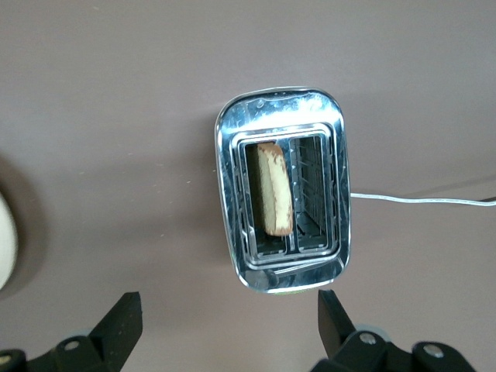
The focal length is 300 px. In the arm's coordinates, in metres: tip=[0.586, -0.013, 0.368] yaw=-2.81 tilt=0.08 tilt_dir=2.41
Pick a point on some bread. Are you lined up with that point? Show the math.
Bread: pixel (274, 190)
Where the gripper would land: (232, 207)
Gap right in the image ≈ 0.045 m
Gap up in the image ≈ 0.027 m
Image right, in the arm's axes = (cos(yaw), sin(yaw)) = (cos(-2.81), sin(-2.81)) = (-0.946, -0.326)
Image up, in the arm's axes = (-sin(yaw), cos(yaw)) = (0.326, -0.946)
Move = gap right × image right + gap up × image up = 0.045 × (-0.946, -0.326) + 0.027 × (0.326, -0.946) = (-0.034, -0.040) m
Goal = tip + move = (0.586, -0.013) + (-0.034, -0.040) = (0.552, -0.053) m
Length of the move = √((-0.034)² + (-0.040)²) = 0.052 m
Lined up (within 0.02 m)? 0.052 ≥ 0.02, so no
